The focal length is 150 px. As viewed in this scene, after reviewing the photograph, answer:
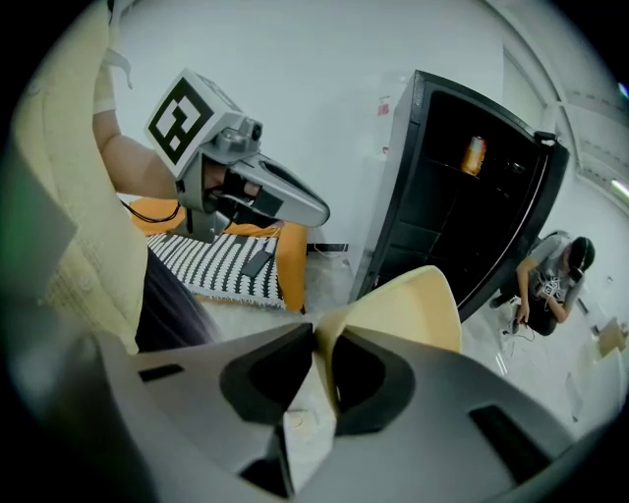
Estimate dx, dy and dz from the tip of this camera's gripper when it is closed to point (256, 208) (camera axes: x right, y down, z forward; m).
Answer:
(-0.047, -0.090, 0.018)

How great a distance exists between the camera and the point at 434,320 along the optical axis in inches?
5.88

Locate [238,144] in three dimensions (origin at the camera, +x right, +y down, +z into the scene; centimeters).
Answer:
(-6.5, -8.8, 10.0)

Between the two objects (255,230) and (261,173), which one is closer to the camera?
(261,173)

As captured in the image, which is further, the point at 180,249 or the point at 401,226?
the point at 180,249

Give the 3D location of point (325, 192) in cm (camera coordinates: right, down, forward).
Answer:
(6.1, -39.6, 97.1)

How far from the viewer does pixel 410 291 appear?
0.151 m

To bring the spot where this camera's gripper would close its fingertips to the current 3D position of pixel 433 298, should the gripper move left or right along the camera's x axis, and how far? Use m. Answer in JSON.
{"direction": "right", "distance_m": 0.148}

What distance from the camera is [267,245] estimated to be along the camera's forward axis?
77.5cm

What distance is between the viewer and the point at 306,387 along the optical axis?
59.1 centimetres

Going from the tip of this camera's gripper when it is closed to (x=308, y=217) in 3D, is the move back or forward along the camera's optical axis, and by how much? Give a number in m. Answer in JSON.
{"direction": "forward", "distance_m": 0.037}

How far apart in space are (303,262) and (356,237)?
58.2 centimetres

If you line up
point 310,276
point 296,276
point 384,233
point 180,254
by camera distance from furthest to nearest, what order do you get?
point 310,276 > point 180,254 > point 296,276 > point 384,233

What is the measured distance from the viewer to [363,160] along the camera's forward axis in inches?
32.39

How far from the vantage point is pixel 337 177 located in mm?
899

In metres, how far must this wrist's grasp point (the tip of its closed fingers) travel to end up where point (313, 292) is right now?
0.930

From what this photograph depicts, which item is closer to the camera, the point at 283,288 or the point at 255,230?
the point at 283,288

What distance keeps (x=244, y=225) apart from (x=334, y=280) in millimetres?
722

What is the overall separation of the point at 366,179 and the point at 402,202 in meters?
0.612

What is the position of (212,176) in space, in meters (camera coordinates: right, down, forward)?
(-0.086, -0.061, 0.101)

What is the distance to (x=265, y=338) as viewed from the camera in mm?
74

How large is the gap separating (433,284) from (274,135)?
998mm

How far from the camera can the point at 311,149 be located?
0.789 meters

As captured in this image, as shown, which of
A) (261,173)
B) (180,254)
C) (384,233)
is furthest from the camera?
(180,254)

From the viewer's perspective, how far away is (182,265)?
631 mm

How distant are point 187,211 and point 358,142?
94.3cm

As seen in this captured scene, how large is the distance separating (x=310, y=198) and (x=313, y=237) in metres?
1.103
